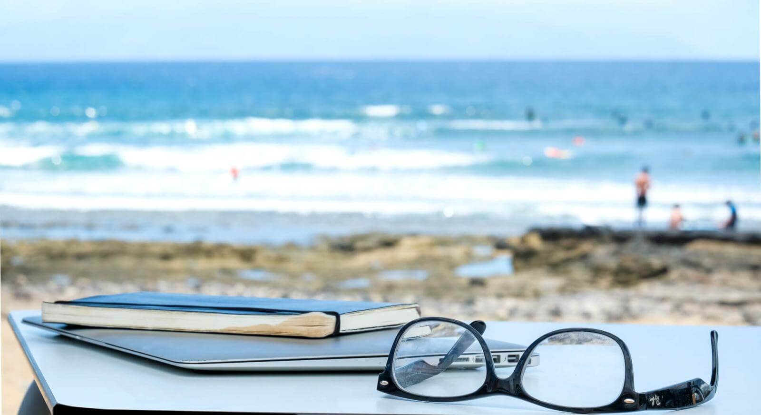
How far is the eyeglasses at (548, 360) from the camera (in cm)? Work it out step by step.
Edges: (387, 358), (717, 375)
Physical span ≈ 17.8 cm
Span in pixels = sqrt((717 - 387)^2 + (375 - 358)^2) = 330 px
Focal length ≈ 2310 px
Distance from the camera = focal length * physical span / span in pixels = 2310 * 17.8 / 330 = 124.6 cm
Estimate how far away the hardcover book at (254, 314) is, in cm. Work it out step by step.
Edges: (42, 307), (406, 323)
Physical span ≈ 20.9 cm
Span in pixels = sqrt((406 - 42)^2 + (323 - 307)^2) = 364 px
Distance from the camera = focal length * physical span / span in pixels = 2310 * 20.9 / 364 = 132.6 cm
